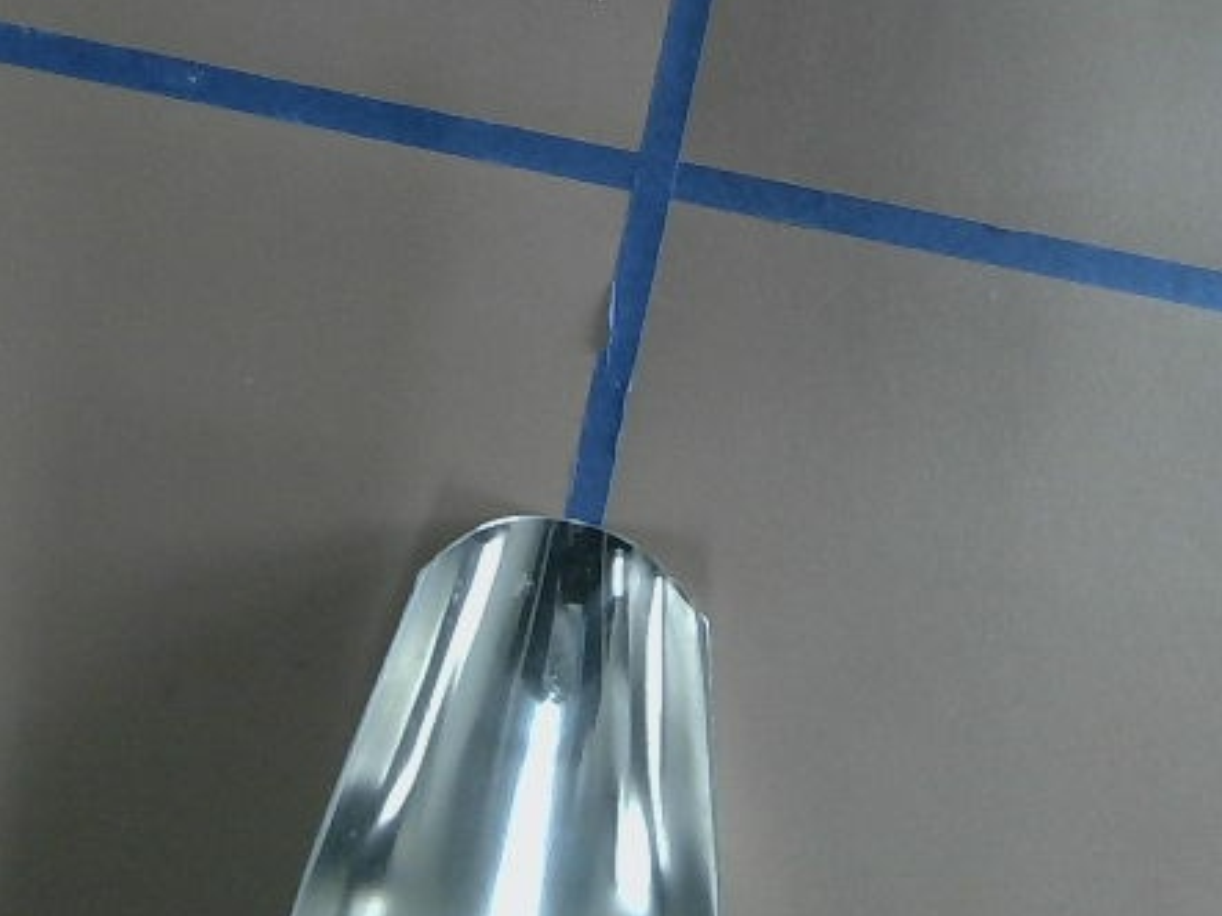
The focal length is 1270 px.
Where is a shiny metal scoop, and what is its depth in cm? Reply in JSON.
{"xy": [517, 820], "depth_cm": 29.7}
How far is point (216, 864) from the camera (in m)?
0.320
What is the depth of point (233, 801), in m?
0.320
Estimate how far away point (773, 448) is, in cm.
32.4
